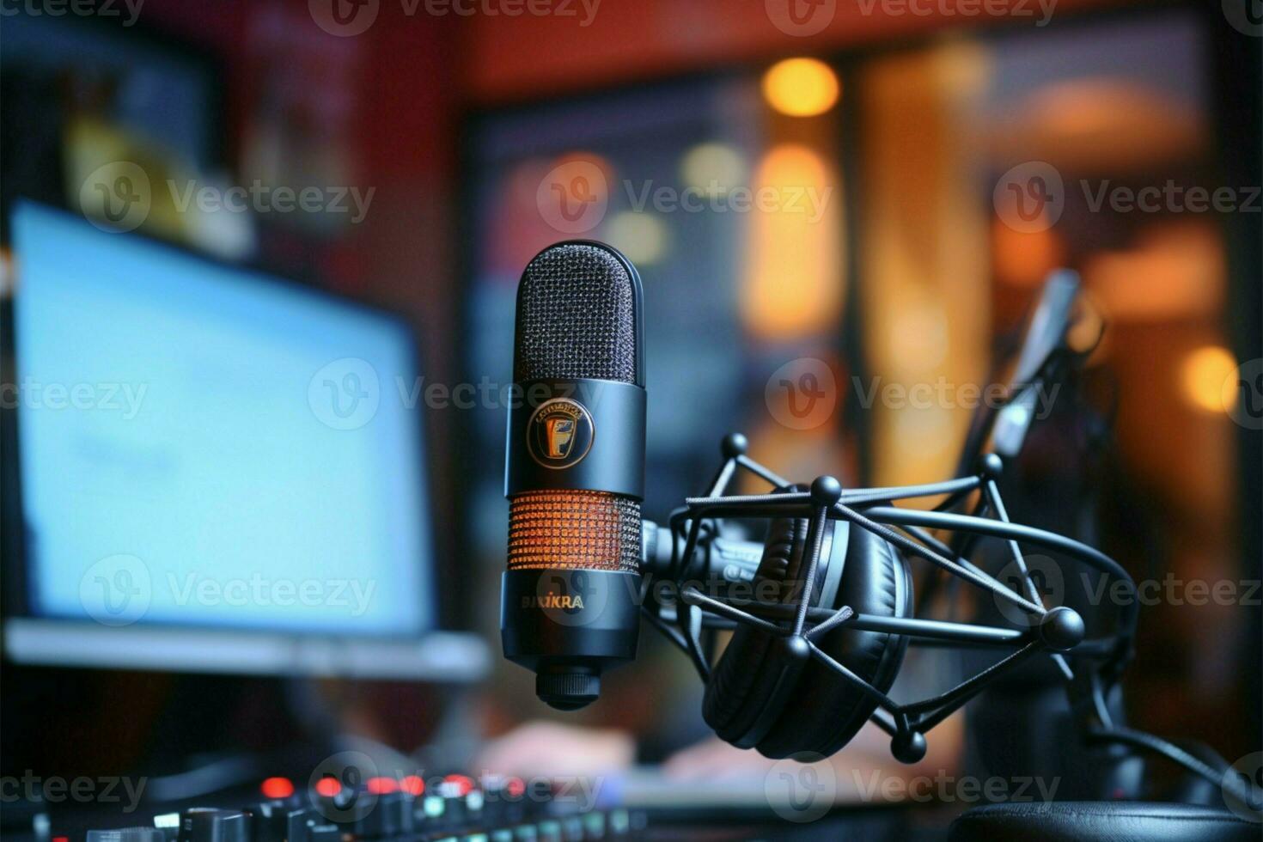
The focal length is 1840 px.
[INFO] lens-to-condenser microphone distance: 77.3cm
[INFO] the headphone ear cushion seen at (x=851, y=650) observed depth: 75.4cm
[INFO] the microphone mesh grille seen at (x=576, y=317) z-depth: 79.7cm
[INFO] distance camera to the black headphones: 76.0cm
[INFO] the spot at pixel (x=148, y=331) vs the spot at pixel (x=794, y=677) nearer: the spot at pixel (x=794, y=677)
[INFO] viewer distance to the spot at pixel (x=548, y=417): 78.4cm
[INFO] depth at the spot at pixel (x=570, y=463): 77.6cm
